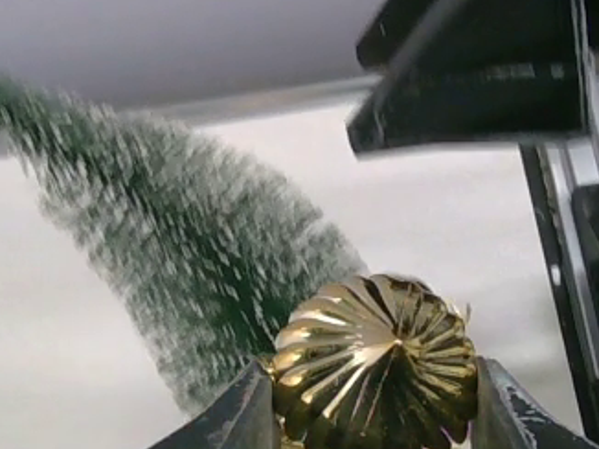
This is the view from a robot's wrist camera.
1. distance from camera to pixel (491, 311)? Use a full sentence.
Measured from the camera, pixel (491, 311) is 567 mm away.
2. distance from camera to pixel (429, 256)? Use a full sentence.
Measured from the camera, pixel (429, 256) is 603 mm away.
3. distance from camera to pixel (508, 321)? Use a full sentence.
Measured from the camera, pixel (508, 321) is 561 mm away.
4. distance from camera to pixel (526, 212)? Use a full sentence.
Measured from the camera, pixel (526, 212) is 605 mm away.
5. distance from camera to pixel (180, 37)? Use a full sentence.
Measured from the camera, pixel (180, 37) is 732 mm away.
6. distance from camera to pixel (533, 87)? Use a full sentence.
Measured from the camera, pixel (533, 87) is 225 mm away.
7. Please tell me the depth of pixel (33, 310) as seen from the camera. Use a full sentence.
Looking through the camera, pixel (33, 310) is about 654 mm away.
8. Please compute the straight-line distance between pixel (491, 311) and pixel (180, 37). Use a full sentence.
The distance of pixel (491, 311) from pixel (180, 37) is about 402 mm.
